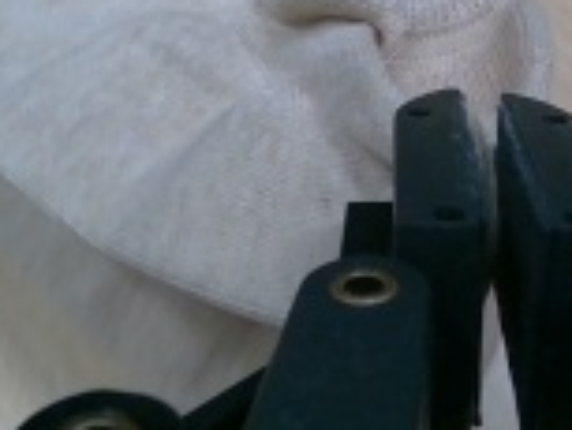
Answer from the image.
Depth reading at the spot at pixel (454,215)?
7.9 cm
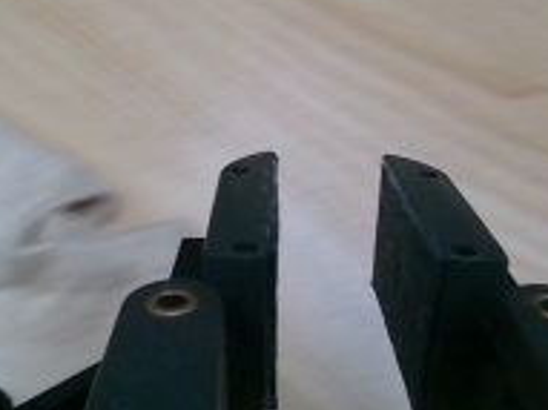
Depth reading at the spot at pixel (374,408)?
13.5 cm
